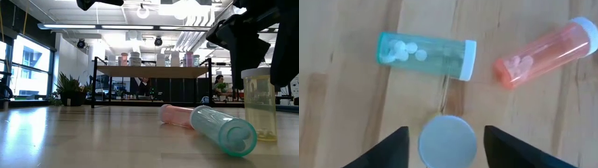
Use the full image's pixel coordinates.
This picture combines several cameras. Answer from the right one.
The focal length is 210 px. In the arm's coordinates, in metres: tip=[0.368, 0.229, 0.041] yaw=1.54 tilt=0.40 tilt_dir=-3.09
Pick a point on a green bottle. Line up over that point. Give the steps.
Green bottle: pixel (426, 54)
Where the gripper would land: (451, 134)
Gap right in the picture ~ -0.016 m
Gap up in the picture ~ 0.052 m
Picture right, in the arm's axes = (cos(yaw), sin(yaw)) = (cos(1.54), sin(1.54)) = (0.031, 1.000)
Picture up, in the arm's axes = (-sin(yaw), cos(yaw)) = (-1.000, 0.031)
Move = gap right * picture right + gap up * picture up = -0.016 * (0.031, 1.000) + 0.052 * (-1.000, 0.031) = (-0.052, -0.014) m
Goal = tip + move = (0.368, 0.229) + (-0.052, -0.014) = (0.316, 0.215) m
Distance to move = sqrt((-0.052)**2 + (-0.014)**2) = 0.054 m
Lined up already (within 0.02 m)? 0.054 >= 0.02, so no
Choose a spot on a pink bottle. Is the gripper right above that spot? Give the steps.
Pink bottle: pixel (544, 50)
Where the gripper would land: (451, 134)
Gap right in the picture ~ 0.070 m
Gap up in the picture ~ 0.056 m
Picture right, in the arm's axes = (cos(yaw), sin(yaw)) = (cos(1.54), sin(1.54)) = (0.031, 1.000)
Picture up, in the arm's axes = (-sin(yaw), cos(yaw)) = (-1.000, 0.031)
Move = gap right * picture right + gap up * picture up = 0.070 * (0.031, 1.000) + 0.056 * (-1.000, 0.031) = (-0.054, 0.072) m
Goal = tip + move = (0.368, 0.229) + (-0.054, 0.072) = (0.314, 0.301) m
Distance to move = sqrt((-0.054)**2 + 0.072**2) = 0.090 m
Lined up (within 0.02 m)? 0.090 >= 0.02, so no
